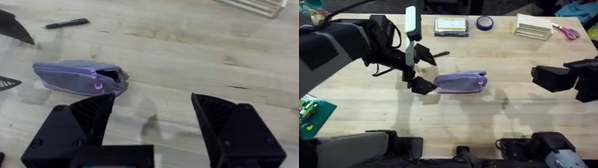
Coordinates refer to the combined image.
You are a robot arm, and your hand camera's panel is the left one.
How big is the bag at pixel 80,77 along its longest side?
21.9 centimeters
